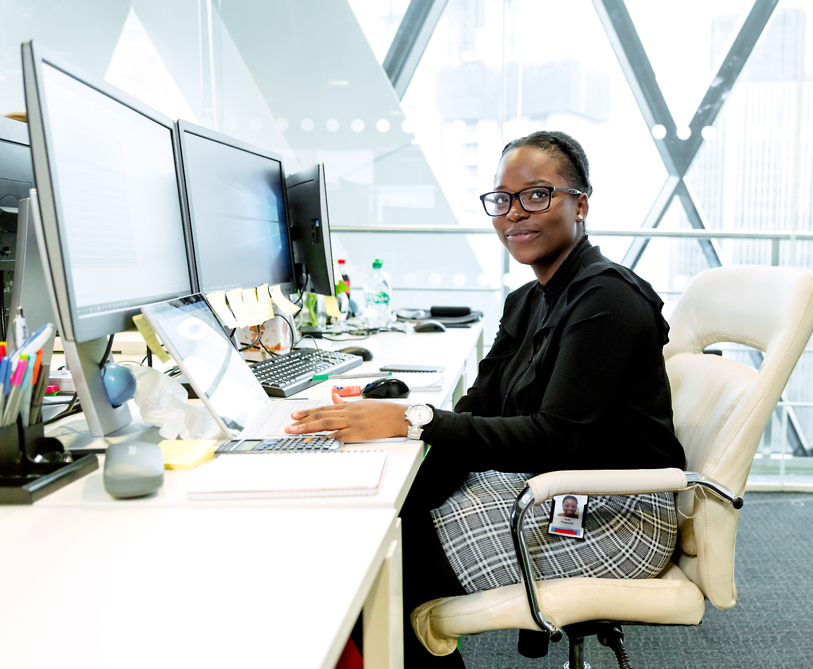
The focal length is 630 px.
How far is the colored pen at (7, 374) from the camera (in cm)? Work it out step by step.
Edge pixels: (9, 358), (2, 391)
True size across the line of sight ≈ 4.2 cm
Apparent size = √((9 − 2)² + (391 − 358)²) = 34 px
Depth = focal length × true size / apparent size = 630 × 4.2 / 34 = 77.8 cm
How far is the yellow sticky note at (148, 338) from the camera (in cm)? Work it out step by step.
Edge pixels: (137, 315), (165, 362)
True size across the line of sight ≈ 8.8 cm
Apparent size = √((165 − 137)² + (362 − 315)²) = 55 px
Depth = focal length × true size / apparent size = 630 × 8.8 / 55 = 100.8 cm
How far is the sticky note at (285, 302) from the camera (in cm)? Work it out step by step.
Edge pixels: (269, 286), (295, 314)
True size across the line of sight ≈ 10.0 cm
Apparent size = √((295 − 269)² + (314 − 286)²) = 38 px
Depth = focal length × true size / apparent size = 630 × 10.0 / 38 = 165.8 cm
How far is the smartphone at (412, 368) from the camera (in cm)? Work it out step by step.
Edge pixels: (379, 368), (444, 368)
True size across the line of sight ≈ 15.7 cm
Apparent size = 444 − 379 = 65 px
Depth = focal length × true size / apparent size = 630 × 15.7 / 65 = 152.2 cm
